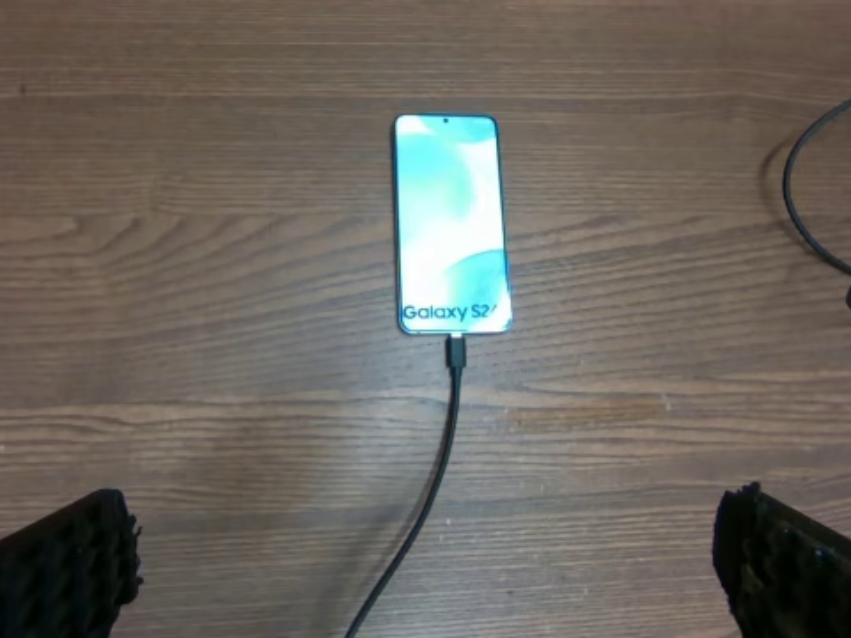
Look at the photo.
Q: From the tips of the fingers, how far is it to the phone at (454, 289)?
A: ~11.7 inches
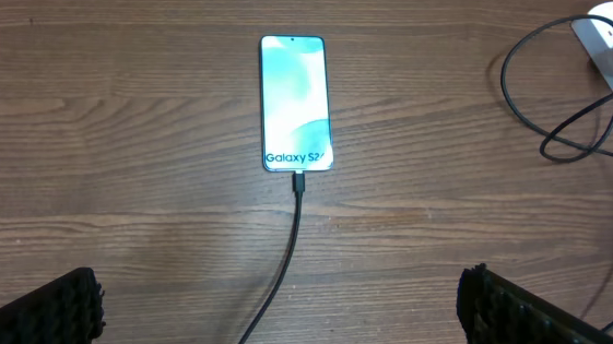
Q: From the tips of the fingers, how far is it to the phone at (297, 139)?
A: ~11.8 inches
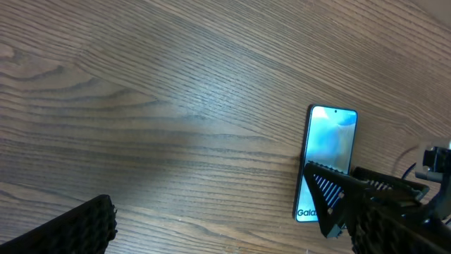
Q: From the tips of the fingers, how far is it to the phone at (331, 124)?
A: ~10.0 inches
